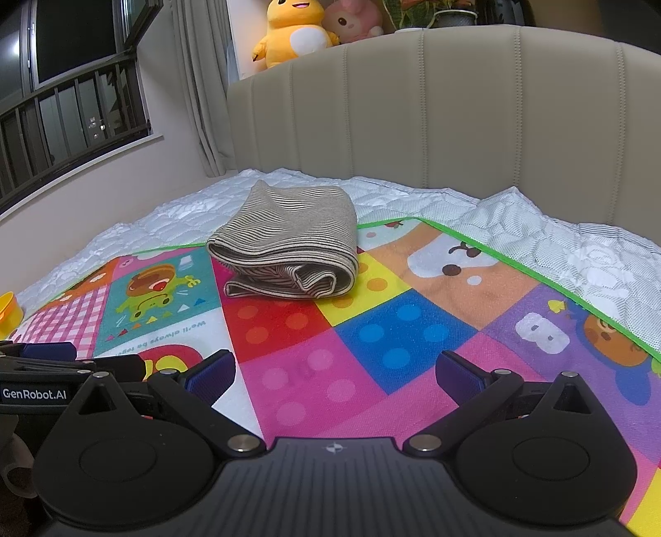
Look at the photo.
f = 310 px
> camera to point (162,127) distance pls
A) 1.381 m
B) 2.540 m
A
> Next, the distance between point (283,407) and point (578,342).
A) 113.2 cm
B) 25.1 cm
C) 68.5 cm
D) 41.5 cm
B
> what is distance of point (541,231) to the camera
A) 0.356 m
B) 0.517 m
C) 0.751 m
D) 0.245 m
A
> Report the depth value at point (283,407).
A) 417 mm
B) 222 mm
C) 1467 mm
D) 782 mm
B
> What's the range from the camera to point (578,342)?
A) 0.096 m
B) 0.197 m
B
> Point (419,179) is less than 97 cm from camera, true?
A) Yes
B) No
A
